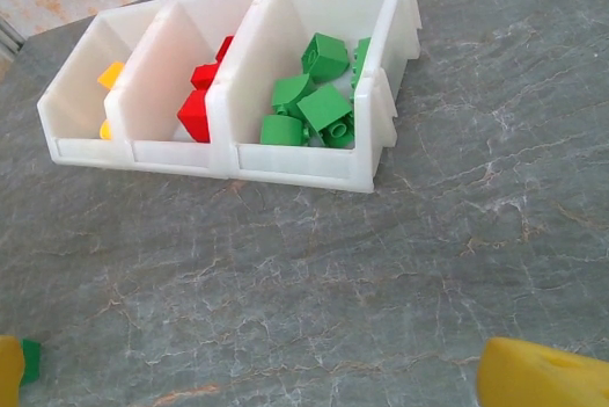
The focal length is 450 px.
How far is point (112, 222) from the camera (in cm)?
44.7
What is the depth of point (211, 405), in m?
0.304
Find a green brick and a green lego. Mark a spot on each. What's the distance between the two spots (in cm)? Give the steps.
Green brick: at (293, 88), depth ≈ 37.5 cm
Green lego: at (327, 53), depth ≈ 39.0 cm
Gap across the image ≈ 4.5 cm
Depth gap = 39.0 - 37.5 = 1.5 cm
Distance = √(gap across the image² + depth gap²) = √(4.5² + 1.5²) = 4.7 cm
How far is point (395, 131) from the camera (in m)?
0.334
